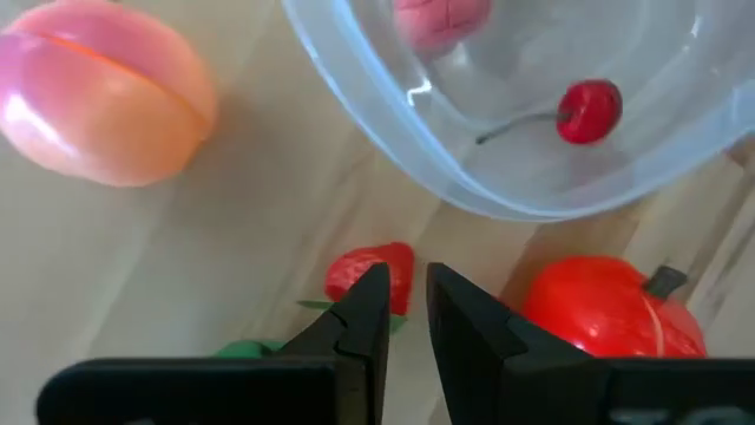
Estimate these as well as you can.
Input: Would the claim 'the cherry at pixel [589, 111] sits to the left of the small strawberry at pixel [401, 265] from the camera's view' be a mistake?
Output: yes
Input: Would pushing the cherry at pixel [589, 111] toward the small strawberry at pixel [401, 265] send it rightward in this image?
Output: no
